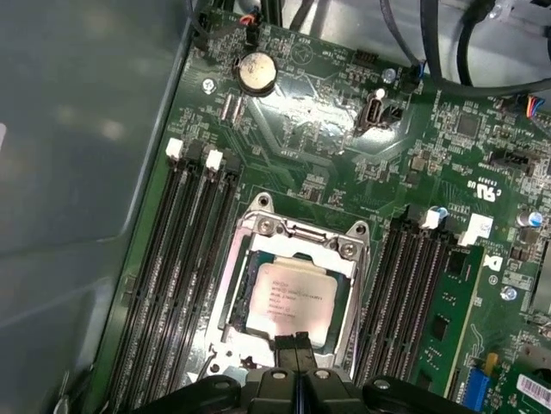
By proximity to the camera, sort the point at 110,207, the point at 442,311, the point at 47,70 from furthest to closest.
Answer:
the point at 442,311
the point at 110,207
the point at 47,70

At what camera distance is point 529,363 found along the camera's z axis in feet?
0.537

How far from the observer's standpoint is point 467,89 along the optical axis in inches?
7.29

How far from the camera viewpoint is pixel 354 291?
0.186m

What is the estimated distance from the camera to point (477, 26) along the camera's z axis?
0.686 ft

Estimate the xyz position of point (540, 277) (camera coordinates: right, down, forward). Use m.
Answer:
(0.151, 0.038, 0.192)

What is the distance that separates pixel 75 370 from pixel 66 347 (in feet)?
0.095

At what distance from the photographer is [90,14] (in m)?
0.101

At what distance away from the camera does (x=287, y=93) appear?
0.621 ft

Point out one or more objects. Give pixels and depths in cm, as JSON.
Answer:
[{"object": "cpu", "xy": [288, 297], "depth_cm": 17.9}]

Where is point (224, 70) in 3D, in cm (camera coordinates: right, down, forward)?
(-2.7, -7.7, 18.8)

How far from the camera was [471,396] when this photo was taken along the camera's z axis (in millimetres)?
187

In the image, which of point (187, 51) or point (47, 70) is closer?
point (47, 70)

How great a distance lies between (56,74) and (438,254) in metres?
0.187

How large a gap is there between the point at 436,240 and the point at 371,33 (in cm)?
12.9

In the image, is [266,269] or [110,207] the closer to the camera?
[110,207]

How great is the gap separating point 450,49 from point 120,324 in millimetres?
250

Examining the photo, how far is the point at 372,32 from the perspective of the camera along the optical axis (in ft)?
0.678
